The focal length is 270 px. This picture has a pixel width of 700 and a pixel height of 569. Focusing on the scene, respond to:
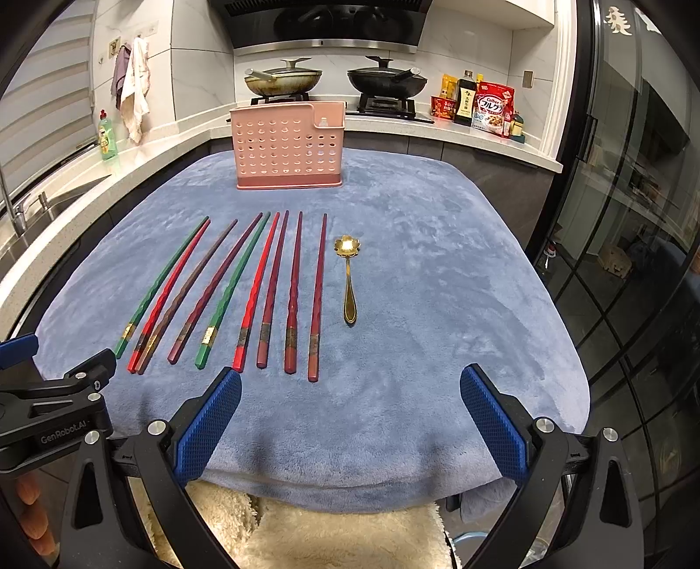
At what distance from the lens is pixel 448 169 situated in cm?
57.2

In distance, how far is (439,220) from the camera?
1.235 ft

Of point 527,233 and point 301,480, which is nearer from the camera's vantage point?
point 301,480

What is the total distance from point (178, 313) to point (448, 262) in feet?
0.969

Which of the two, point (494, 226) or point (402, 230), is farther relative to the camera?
point (494, 226)

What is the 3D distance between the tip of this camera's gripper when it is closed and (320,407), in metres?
0.067

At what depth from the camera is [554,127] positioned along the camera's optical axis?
706 millimetres

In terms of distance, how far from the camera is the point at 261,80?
73.8cm

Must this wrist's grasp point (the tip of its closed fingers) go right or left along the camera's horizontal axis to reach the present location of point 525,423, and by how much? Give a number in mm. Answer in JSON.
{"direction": "right", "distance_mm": 54}

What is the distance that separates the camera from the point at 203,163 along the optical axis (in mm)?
554

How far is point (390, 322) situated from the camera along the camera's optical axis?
23.5 cm

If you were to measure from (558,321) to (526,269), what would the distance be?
89mm

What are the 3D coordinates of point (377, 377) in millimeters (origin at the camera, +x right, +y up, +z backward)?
(19, -62, -197)

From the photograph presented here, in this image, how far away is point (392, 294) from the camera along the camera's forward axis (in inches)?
10.19

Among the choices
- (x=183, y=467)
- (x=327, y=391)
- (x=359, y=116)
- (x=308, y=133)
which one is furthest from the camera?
(x=359, y=116)

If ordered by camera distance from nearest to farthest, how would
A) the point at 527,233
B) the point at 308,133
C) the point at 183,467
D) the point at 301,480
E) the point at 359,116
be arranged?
the point at 183,467 → the point at 301,480 → the point at 308,133 → the point at 359,116 → the point at 527,233

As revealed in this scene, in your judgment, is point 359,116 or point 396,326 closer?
point 396,326

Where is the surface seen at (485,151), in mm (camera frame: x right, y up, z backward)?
(468, 501, -769)

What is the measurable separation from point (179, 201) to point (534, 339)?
0.560m

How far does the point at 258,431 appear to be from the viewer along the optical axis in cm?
15.8

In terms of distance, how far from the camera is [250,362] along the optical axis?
0.196 meters

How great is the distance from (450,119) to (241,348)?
1.308m

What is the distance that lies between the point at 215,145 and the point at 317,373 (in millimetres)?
919

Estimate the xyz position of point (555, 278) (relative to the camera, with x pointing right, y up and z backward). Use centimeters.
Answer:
(104.7, 8.4, -110.6)

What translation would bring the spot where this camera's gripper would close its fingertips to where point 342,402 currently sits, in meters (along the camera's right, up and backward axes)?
(-0.008, -0.039, -0.051)

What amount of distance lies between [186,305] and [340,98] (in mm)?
1313

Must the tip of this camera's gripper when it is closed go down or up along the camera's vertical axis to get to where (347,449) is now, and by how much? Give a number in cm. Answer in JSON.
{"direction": "down", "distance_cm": 6.4}
